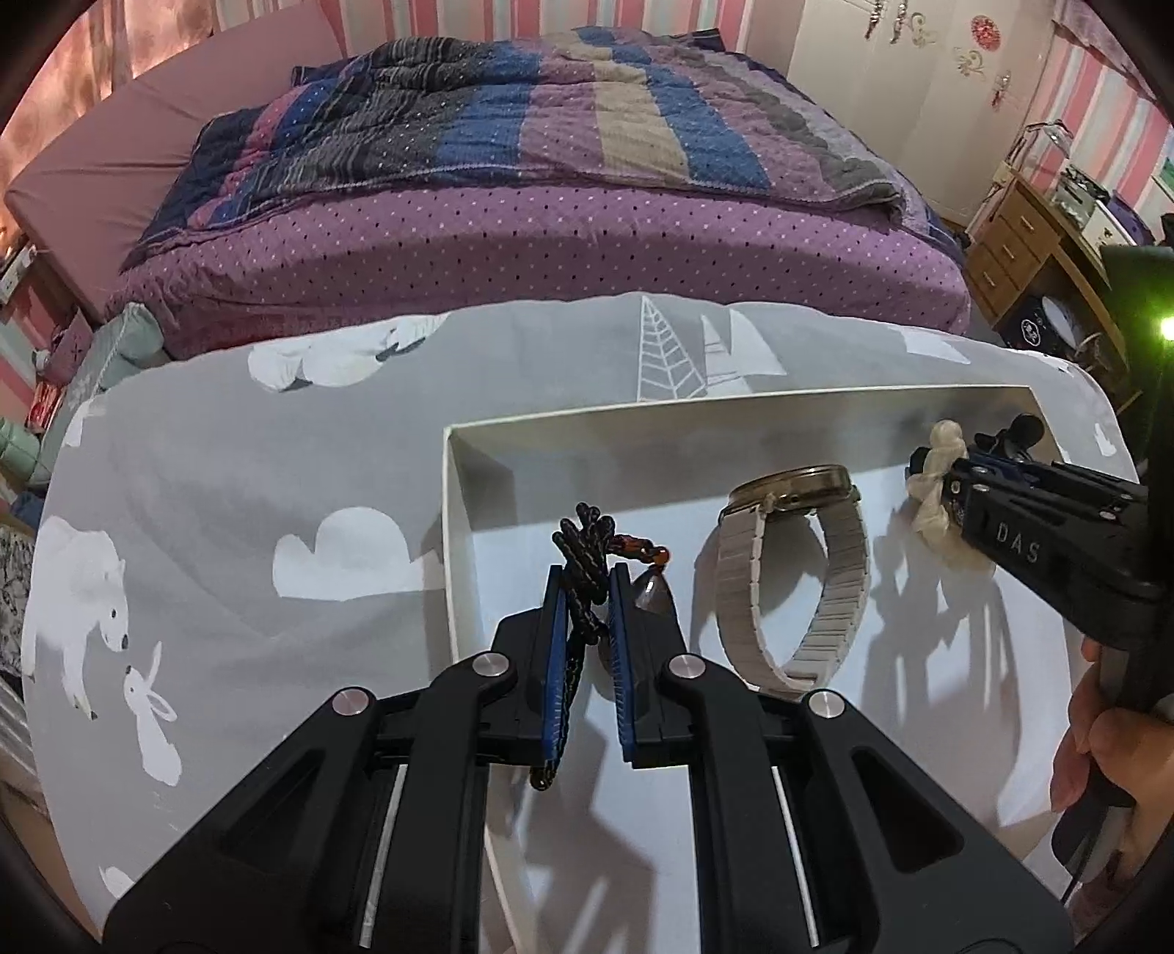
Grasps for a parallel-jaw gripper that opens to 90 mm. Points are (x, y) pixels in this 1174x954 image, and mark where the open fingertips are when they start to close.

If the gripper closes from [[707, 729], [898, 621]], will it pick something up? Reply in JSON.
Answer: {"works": false, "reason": "slips"}

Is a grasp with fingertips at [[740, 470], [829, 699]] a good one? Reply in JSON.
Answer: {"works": true}

